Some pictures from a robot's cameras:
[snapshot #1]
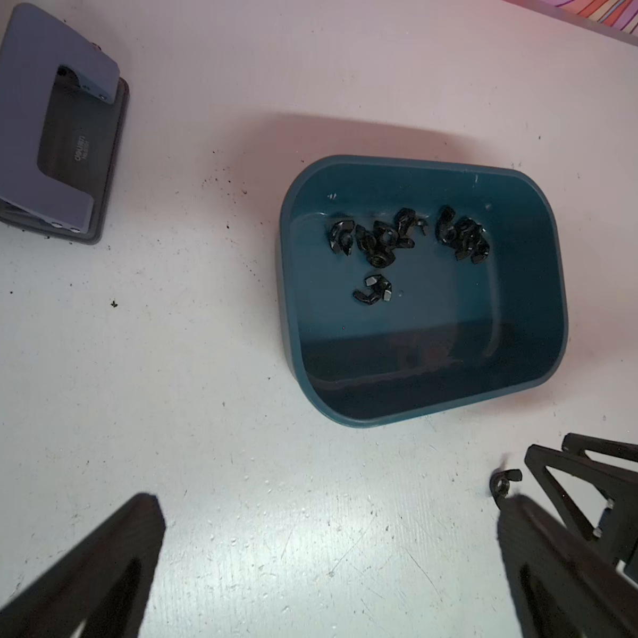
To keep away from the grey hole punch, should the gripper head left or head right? Right.
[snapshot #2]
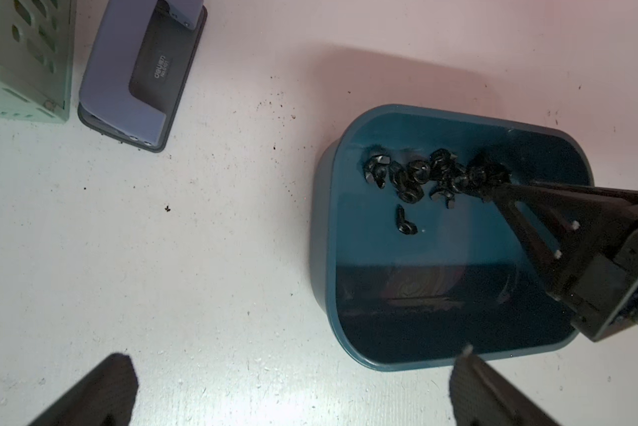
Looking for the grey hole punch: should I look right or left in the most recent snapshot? Left.
